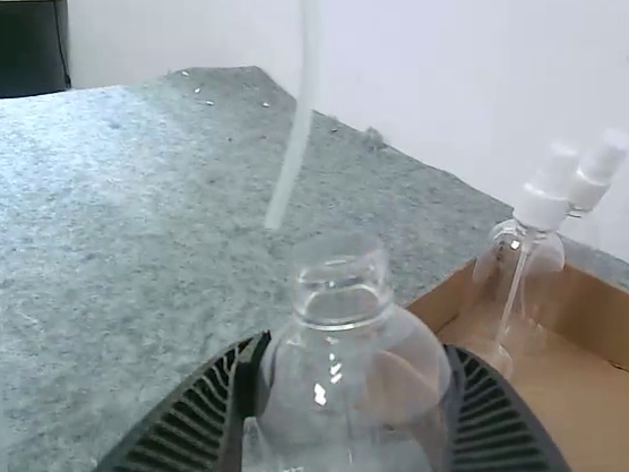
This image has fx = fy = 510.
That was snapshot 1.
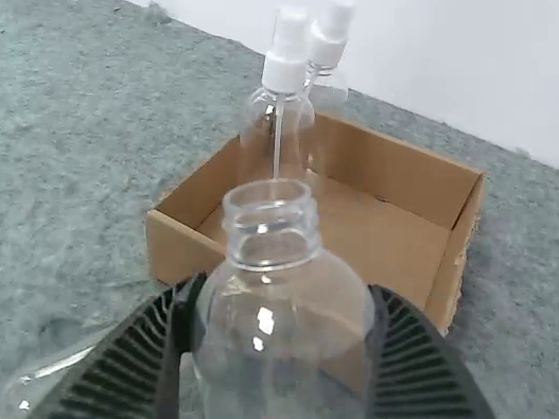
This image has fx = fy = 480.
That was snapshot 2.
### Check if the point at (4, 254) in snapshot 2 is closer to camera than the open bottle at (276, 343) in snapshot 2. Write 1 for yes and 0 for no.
0

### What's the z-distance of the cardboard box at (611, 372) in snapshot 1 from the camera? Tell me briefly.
Approximately 12.6 inches.

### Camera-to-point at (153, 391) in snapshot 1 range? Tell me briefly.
Approximately 10.9 inches.

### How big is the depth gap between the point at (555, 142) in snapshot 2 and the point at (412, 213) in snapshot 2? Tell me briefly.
Approximately 2.8 inches.

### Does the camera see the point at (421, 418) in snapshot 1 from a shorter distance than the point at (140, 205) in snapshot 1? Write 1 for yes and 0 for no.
1

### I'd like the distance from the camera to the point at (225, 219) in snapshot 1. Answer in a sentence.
The camera is 16.9 inches from the point at (225, 219) in snapshot 1.

